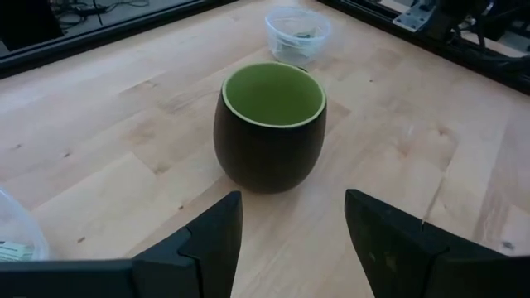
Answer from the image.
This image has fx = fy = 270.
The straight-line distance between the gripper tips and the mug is 16.7 centimetres.
